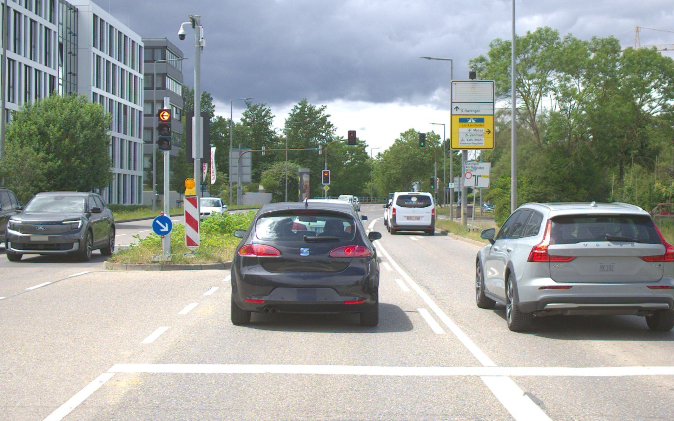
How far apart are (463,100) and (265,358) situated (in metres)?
50.6

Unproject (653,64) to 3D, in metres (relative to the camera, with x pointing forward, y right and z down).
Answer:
(75.20, 19.93, -8.78)

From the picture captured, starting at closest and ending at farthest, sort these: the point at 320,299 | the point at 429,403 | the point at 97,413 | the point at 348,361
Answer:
the point at 97,413 → the point at 429,403 → the point at 348,361 → the point at 320,299

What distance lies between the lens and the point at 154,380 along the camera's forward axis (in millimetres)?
10041

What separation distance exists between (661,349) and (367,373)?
11.6ft

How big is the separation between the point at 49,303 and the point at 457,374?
26.5 ft

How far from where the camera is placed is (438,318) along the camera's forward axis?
50.3ft

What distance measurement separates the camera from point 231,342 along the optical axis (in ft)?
41.3

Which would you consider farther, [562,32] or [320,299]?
[562,32]

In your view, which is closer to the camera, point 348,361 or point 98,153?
point 348,361

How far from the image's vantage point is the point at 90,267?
25.3 meters

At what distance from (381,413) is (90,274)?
49.8 feet

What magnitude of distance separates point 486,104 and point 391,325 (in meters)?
47.4

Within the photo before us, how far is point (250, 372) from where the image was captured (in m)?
10.5

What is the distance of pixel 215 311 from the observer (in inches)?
624

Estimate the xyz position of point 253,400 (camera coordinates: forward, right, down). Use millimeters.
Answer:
(9057, -612, 1456)

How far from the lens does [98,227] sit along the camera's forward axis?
28059 mm

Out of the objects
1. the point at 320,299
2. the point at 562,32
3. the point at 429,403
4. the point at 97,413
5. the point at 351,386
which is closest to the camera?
the point at 97,413

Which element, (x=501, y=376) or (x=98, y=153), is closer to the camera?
(x=501, y=376)

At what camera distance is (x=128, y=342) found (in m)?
12.4

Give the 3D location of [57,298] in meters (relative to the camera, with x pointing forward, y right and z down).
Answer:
(17.83, -4.12, 1.36)

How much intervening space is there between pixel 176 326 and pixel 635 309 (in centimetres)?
520

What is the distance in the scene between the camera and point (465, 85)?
200 ft
